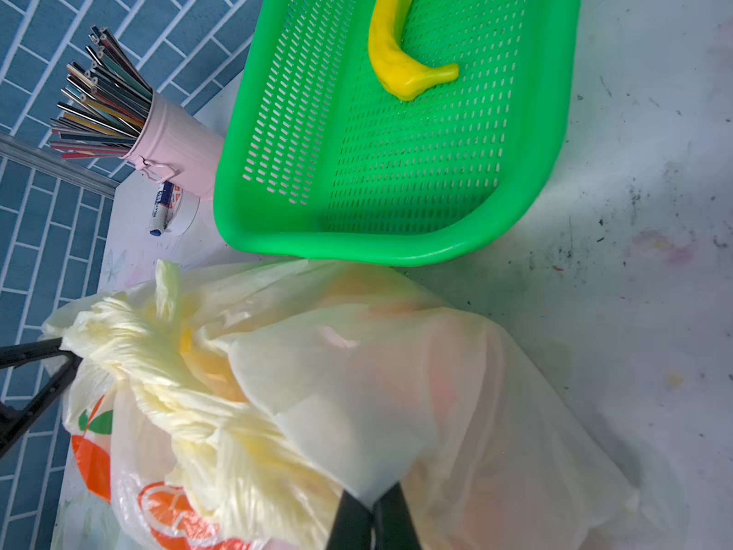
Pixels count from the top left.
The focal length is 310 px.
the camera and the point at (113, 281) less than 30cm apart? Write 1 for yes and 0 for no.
0

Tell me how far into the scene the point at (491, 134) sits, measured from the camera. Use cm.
24.9cm

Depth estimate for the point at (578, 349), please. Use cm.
18.8cm

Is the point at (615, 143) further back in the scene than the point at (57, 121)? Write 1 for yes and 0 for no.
0

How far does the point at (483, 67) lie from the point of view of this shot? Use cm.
26.8cm

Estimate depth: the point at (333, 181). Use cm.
33.5cm

